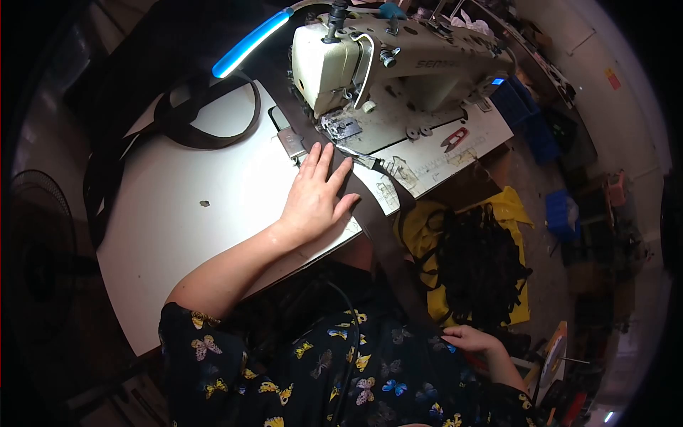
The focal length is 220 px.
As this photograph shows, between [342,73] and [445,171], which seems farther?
[445,171]

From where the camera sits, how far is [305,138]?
0.372 meters

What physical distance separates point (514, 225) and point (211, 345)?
1899 millimetres

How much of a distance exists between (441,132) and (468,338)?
472 millimetres

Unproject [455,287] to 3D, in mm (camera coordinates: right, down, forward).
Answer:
(654, 376, 1141)

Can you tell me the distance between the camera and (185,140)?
299 millimetres

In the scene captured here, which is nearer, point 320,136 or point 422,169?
point 320,136

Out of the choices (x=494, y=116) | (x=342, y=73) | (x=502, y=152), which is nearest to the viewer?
(x=342, y=73)

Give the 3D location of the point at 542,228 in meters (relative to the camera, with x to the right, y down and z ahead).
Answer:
(1.992, 0.043, 1.539)

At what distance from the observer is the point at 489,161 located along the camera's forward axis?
846 mm

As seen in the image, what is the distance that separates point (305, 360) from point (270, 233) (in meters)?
0.178

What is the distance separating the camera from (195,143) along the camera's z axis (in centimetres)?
30.3

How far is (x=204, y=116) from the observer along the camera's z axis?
348 mm

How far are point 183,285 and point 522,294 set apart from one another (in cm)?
209.3

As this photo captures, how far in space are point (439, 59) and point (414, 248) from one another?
1.017 meters

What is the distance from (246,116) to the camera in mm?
381

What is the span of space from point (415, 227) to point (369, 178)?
868 millimetres

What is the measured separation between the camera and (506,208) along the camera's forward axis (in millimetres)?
1406

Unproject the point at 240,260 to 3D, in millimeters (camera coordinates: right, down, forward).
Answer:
(-137, 49, 265)

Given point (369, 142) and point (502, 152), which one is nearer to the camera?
point (369, 142)

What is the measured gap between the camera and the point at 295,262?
0.341 m

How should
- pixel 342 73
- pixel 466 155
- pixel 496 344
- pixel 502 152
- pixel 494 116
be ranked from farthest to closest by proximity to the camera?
pixel 502 152 > pixel 494 116 > pixel 466 155 > pixel 496 344 > pixel 342 73

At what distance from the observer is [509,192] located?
145.4cm
